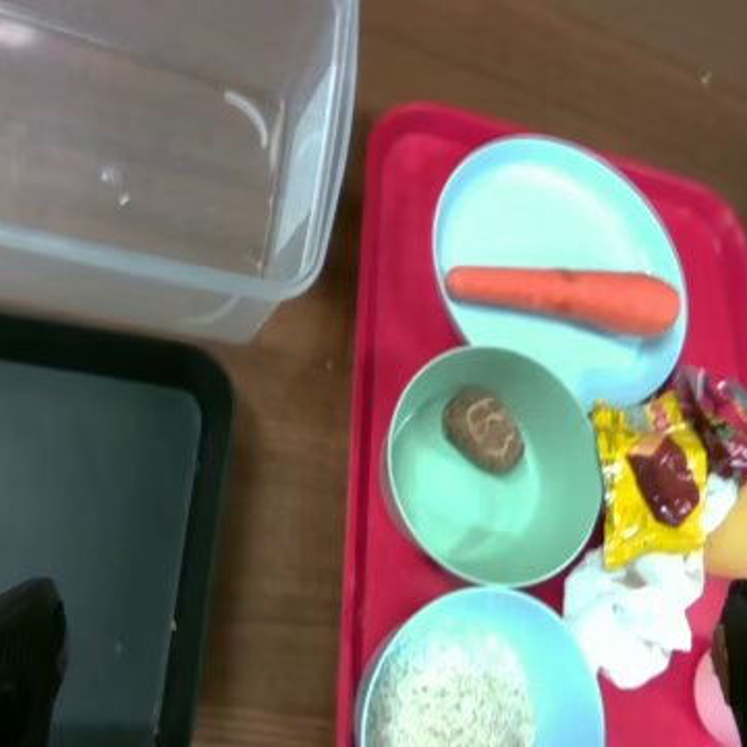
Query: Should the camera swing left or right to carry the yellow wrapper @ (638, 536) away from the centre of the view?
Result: Left
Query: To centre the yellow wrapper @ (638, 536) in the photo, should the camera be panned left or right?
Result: Right
